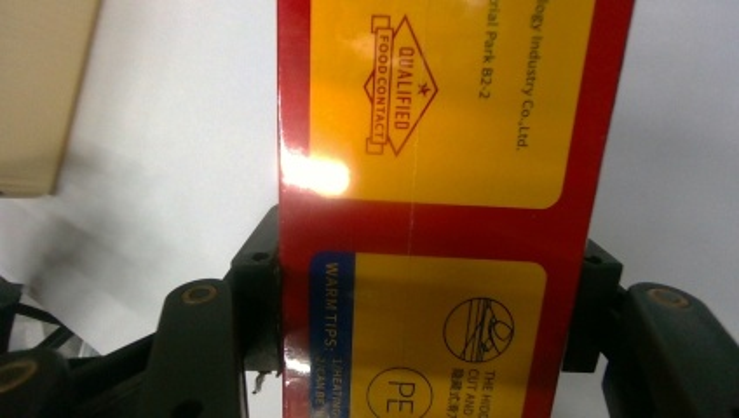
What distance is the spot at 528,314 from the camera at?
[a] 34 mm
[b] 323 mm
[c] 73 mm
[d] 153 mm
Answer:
[c]
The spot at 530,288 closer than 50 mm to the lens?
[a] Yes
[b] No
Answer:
[b]
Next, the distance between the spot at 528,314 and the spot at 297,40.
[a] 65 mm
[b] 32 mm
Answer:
[a]
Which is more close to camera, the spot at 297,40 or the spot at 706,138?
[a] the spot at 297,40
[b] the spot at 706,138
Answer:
[a]
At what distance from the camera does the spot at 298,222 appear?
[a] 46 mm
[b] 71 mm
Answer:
[b]
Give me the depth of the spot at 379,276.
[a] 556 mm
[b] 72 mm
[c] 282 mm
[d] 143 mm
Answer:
[b]
